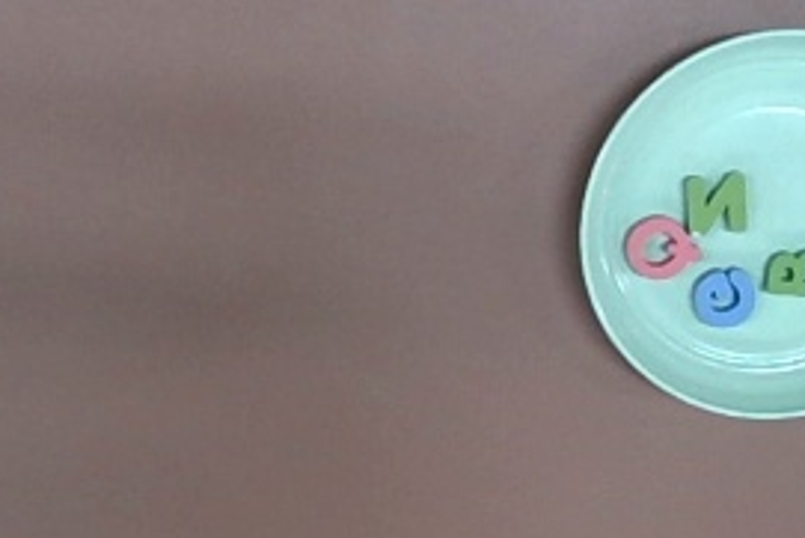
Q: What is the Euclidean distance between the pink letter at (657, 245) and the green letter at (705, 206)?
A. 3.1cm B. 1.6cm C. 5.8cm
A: A. 3.1cm
